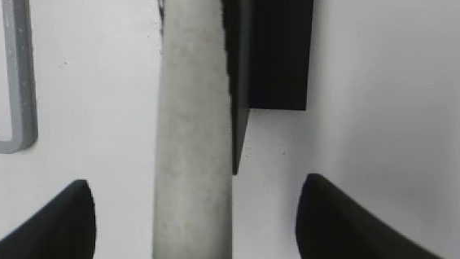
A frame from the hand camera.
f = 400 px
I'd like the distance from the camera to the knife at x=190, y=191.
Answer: 8.6 cm
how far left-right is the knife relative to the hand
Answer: 0.2 cm left
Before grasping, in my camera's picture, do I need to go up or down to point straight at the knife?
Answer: up
